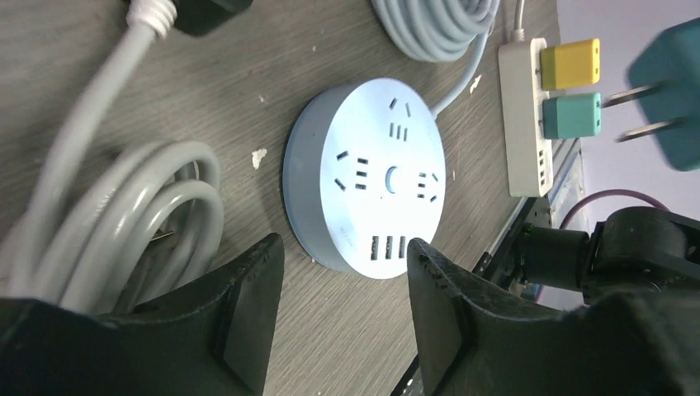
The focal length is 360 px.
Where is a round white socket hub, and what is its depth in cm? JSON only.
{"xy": [363, 172], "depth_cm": 17.6}
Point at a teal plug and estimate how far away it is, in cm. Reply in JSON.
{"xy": [569, 111], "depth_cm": 34.3}
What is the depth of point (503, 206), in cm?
37.6
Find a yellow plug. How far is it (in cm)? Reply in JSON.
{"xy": [569, 61], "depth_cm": 33.0}
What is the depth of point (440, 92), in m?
0.278
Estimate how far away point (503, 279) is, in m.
0.363
